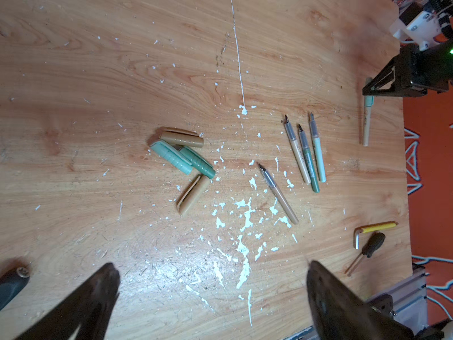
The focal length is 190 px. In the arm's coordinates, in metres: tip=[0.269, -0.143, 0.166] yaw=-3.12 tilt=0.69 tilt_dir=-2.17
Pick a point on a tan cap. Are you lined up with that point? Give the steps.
Tan cap: pixel (182, 138)
Going straight down, the gripper lands at: (151, 218)
Offset right in the picture ~ 0.035 m
Offset up in the picture ~ 0.093 m
Picture right, in the arm's axes = (cos(yaw), sin(yaw)) = (cos(-3.12), sin(-3.12)) = (-1.000, -0.022)
Picture up, in the arm's axes = (-sin(yaw), cos(yaw)) = (0.022, -1.000)
Move = offset right * picture right + offset up * picture up = 0.035 * (-1.000, -0.022) + 0.093 * (0.022, -1.000) = (-0.033, -0.094) m
New position = tip + move = (0.269, -0.143) + (-0.033, -0.094) = (0.236, -0.237) m
Distance to move = sqrt((-0.033)**2 + (-0.094)**2) = 0.100 m
Lined up (within 0.02 m)? 0.100 >= 0.02, so no
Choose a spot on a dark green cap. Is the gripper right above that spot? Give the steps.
Dark green cap: pixel (197, 163)
Going straight down, the gripper lands at: (151, 218)
Offset right in the picture ~ 0.055 m
Offset up in the picture ~ 0.063 m
Picture right, in the arm's axes = (cos(yaw), sin(yaw)) = (cos(-3.12), sin(-3.12)) = (-1.000, -0.022)
Picture up, in the arm's axes = (-sin(yaw), cos(yaw)) = (0.022, -1.000)
Move = offset right * picture right + offset up * picture up = 0.055 * (-1.000, -0.022) + 0.063 * (0.022, -1.000) = (-0.054, -0.064) m
New position = tip + move = (0.269, -0.143) + (-0.054, -0.064) = (0.215, -0.207) m
Distance to move = sqrt((-0.054)**2 + (-0.064)**2) = 0.084 m
Lined up (within 0.02 m)? 0.084 >= 0.02, so no
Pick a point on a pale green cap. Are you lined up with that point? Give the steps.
Pale green cap: pixel (172, 156)
Going straight down, the gripper lands at: (151, 218)
Offset right in the picture ~ 0.022 m
Offset up in the picture ~ 0.071 m
Picture right, in the arm's axes = (cos(yaw), sin(yaw)) = (cos(-3.12), sin(-3.12)) = (-1.000, -0.022)
Picture up, in the arm's axes = (-sin(yaw), cos(yaw)) = (0.022, -1.000)
Move = offset right * picture right + offset up * picture up = 0.022 * (-1.000, -0.022) + 0.071 * (0.022, -1.000) = (-0.020, -0.071) m
New position = tip + move = (0.269, -0.143) + (-0.020, -0.071) = (0.249, -0.214) m
Distance to move = sqrt((-0.020)**2 + (-0.071)**2) = 0.074 m
Lined up (within 0.02 m)? 0.074 >= 0.02, so no
